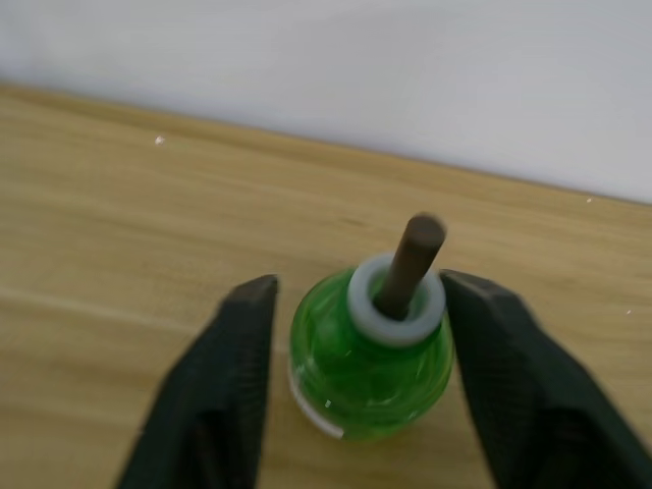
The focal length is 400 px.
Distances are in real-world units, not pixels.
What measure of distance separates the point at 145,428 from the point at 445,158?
179 mm

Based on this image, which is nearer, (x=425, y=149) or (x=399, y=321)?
(x=399, y=321)

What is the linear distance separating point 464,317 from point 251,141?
0.141 m

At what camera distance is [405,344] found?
86 mm

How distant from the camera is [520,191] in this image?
19.4 centimetres

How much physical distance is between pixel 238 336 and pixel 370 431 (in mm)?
52

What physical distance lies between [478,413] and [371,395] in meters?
0.027

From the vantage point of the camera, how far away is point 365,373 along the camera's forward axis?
95 millimetres

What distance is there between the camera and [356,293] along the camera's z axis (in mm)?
88

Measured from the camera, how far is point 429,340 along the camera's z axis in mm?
89

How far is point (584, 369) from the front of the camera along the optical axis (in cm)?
6.6

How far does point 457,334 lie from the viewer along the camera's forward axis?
0.084 m

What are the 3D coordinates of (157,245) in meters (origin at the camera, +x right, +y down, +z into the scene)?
(-0.061, 0.000, 0.143)

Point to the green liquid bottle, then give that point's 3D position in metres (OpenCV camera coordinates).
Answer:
(368, 367), at (0.010, 0.029, 0.094)

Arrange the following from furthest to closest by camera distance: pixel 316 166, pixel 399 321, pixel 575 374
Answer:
pixel 316 166, pixel 399 321, pixel 575 374

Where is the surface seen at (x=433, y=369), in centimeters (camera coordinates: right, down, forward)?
(2.7, 3.1, 9.8)

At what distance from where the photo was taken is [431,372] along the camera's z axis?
0.098m

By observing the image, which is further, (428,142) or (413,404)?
(428,142)
